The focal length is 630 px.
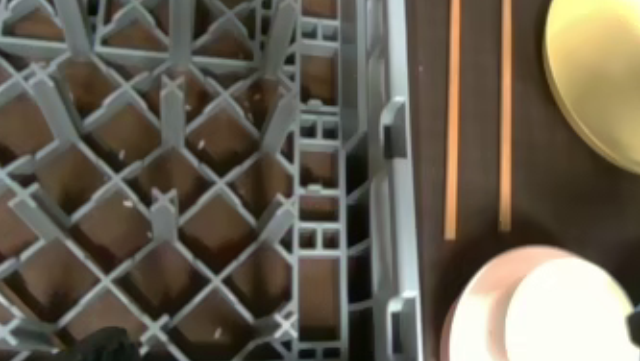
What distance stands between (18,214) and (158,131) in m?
0.082

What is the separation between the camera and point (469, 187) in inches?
16.00

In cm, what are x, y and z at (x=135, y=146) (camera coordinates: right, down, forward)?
(-10.2, -2.0, 36.9)

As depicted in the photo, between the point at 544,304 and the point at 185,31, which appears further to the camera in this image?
the point at 185,31

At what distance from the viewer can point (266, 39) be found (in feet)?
1.270

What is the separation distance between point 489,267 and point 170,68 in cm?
21.7

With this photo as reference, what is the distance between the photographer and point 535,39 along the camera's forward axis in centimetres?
44.9

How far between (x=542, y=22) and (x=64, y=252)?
357 millimetres

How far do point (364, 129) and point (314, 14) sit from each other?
102 millimetres

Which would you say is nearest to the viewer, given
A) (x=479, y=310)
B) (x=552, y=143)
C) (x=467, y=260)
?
(x=479, y=310)

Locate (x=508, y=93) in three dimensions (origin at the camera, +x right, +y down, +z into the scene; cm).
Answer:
(13.5, -6.2, 43.1)

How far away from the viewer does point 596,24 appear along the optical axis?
0.460 m

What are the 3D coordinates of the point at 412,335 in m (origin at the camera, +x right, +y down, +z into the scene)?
(0.042, 0.068, 0.277)

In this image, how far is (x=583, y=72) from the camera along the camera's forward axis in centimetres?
44.6

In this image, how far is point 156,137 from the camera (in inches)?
14.61

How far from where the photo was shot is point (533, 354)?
1.085 feet

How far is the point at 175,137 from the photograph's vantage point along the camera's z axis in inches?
14.00

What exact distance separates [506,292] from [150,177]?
8.08 inches

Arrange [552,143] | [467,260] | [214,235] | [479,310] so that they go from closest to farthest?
[479,310] < [214,235] < [467,260] < [552,143]

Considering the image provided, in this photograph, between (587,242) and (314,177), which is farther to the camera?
(587,242)

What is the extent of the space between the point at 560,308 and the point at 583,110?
16.7cm

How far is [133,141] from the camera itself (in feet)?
1.211

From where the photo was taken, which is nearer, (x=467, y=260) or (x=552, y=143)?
(x=467, y=260)
